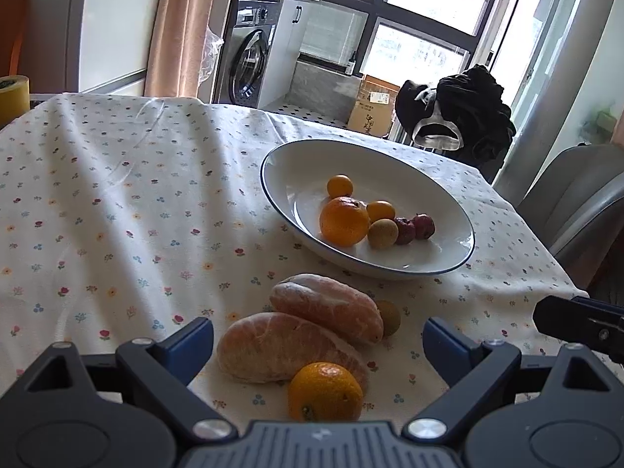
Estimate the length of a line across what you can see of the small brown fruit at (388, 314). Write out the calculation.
Physical span ≈ 2.4 cm
Edge pixels: (386, 300), (393, 334)
Apparent span = √((393 − 386)² + (334 − 300)²) = 35 px
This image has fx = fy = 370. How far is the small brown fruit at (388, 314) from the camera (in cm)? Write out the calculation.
Distance from the camera = focal length × physical span / apparent span = 370 × 2.4 / 35 = 25.4 cm
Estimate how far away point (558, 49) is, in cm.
102.8
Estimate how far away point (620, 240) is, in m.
1.050
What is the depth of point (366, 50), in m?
2.554
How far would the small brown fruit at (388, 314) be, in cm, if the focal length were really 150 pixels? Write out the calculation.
Distance from the camera = focal length × physical span / apparent span = 150 × 2.4 / 35 = 10.3 cm
